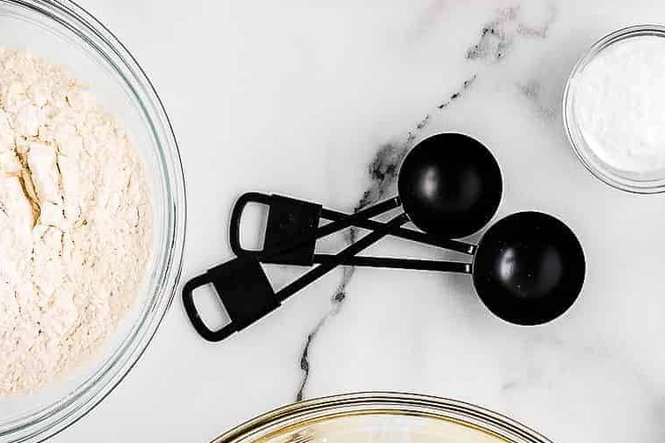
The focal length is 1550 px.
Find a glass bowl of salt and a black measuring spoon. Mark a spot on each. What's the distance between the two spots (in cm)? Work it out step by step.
Glass bowl of salt: at (647, 109), depth ≈ 57.8 cm
Black measuring spoon: at (425, 198), depth ≈ 57.8 cm
Offset across the image ≈ 8.9 cm
Depth offset = 57.8 - 57.8 = 0.0 cm
Distance = √(offset across the image² + depth offset²) = √(8.9² + 0.0²) = 8.9 cm
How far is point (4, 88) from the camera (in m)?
0.546
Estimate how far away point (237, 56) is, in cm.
59.6
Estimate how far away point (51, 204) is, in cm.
54.1
